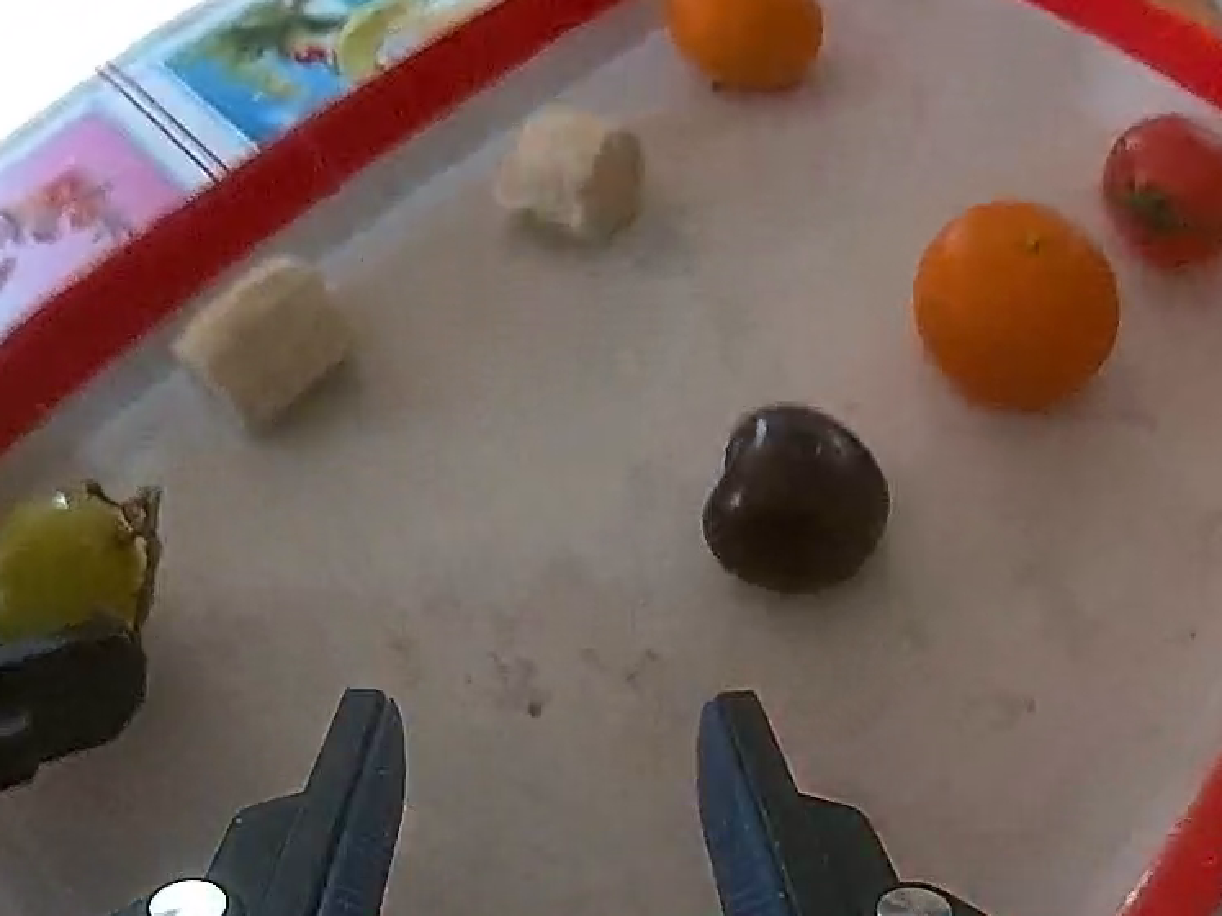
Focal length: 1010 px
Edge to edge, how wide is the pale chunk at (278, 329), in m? 0.027 m.
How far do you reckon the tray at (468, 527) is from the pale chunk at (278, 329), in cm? 4.9 cm.
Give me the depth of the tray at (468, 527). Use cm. 16.5 cm.
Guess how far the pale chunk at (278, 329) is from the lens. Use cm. 17.3 cm.
